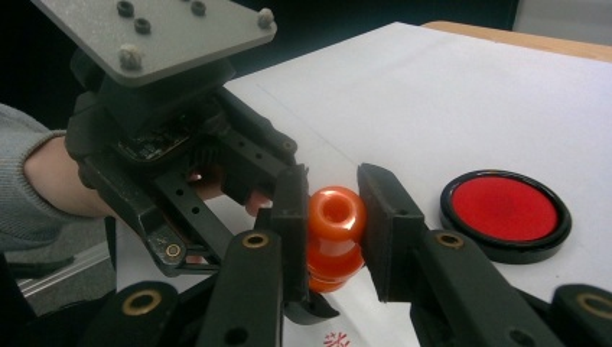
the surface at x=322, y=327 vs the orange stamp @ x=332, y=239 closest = The orange stamp @ x=332, y=239
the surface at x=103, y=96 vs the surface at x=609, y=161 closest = The surface at x=103, y=96
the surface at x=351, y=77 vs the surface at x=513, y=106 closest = The surface at x=513, y=106
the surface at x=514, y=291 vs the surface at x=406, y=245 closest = The surface at x=514, y=291
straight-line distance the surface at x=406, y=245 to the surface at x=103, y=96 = 11.9 centimeters
